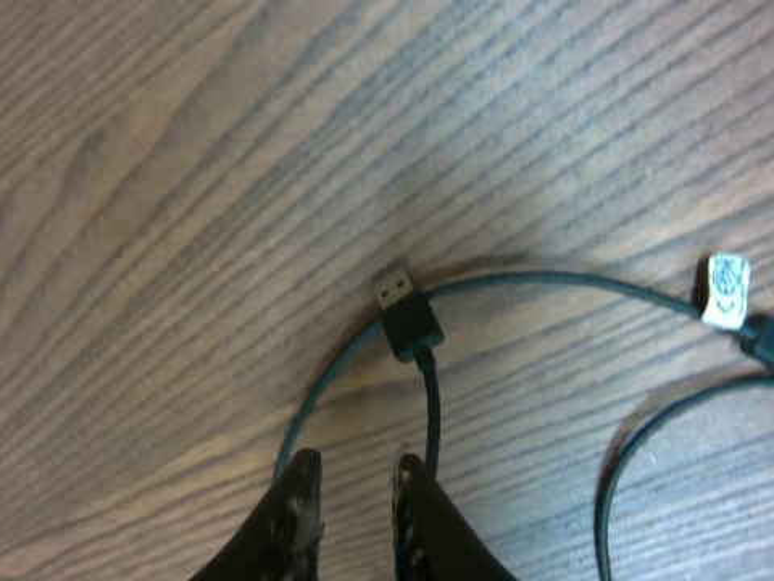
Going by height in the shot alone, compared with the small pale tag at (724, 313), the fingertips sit lower.
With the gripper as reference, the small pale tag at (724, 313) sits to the right.
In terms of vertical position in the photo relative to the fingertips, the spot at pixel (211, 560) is further down.
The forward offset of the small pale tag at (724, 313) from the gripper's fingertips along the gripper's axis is 5.6cm.
